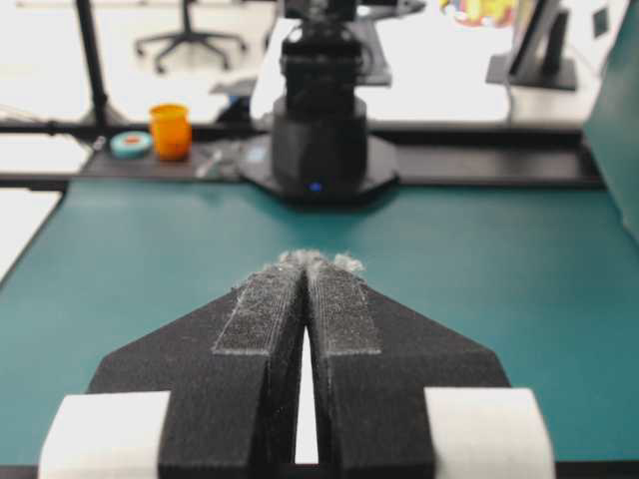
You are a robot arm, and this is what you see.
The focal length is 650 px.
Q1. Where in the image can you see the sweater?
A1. I don't see the sweater anywhere in the frame.

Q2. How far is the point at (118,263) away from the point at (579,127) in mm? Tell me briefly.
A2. roughly 757 millimeters

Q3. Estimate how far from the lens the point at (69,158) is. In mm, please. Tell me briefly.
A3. The depth is 932 millimeters.

